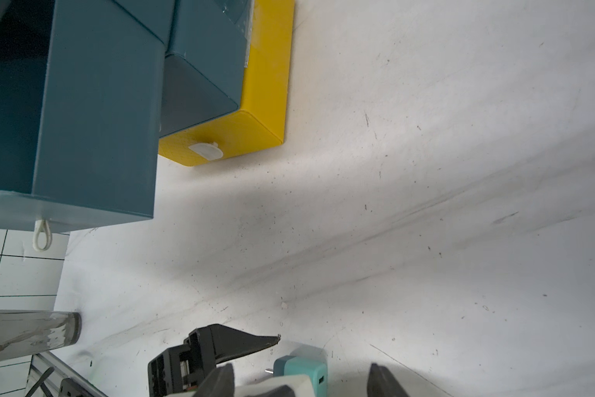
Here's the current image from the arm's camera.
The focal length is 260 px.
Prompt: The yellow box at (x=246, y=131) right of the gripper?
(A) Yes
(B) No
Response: (B) No

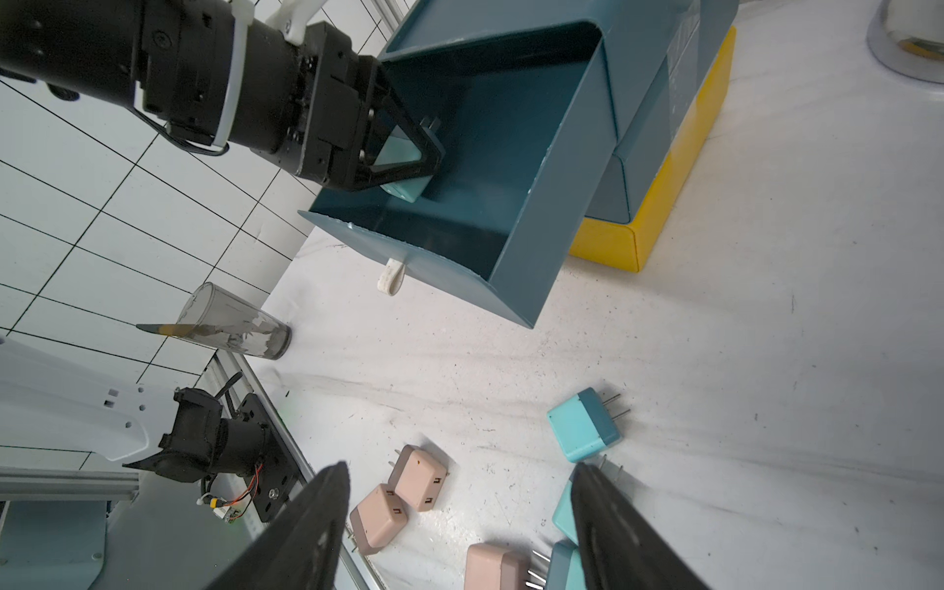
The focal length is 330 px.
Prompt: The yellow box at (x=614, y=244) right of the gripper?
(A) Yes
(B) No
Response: (A) Yes

